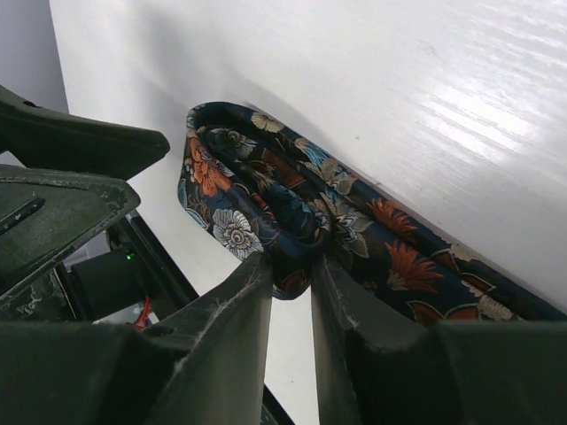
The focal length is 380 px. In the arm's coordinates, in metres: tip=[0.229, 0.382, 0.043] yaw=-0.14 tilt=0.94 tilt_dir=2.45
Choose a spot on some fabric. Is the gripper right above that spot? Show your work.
Fabric: at (271, 195)
Spot straight below the gripper: (347, 232)
Offset right in the picture ≈ -0.013 m
Offset up in the picture ≈ 0.022 m
Picture right, in the arm's axes = (cos(yaw), sin(yaw)) = (cos(-0.14), sin(-0.14)) = (0.990, -0.140)
Picture up, in the arm's axes = (-sin(yaw), cos(yaw)) = (0.140, 0.990)
Move = offset right × picture right + offset up × picture up = -0.013 × (0.990, -0.140) + 0.022 × (0.140, 0.990) = (-0.010, 0.024) m
New position = tip + move = (0.229, 0.382) + (-0.010, 0.024) = (0.219, 0.406) m
Length of the move = √((-0.010)² + 0.024²) = 0.026 m
Lined up (within 0.02 m)? 0.026 ≥ 0.02, so no
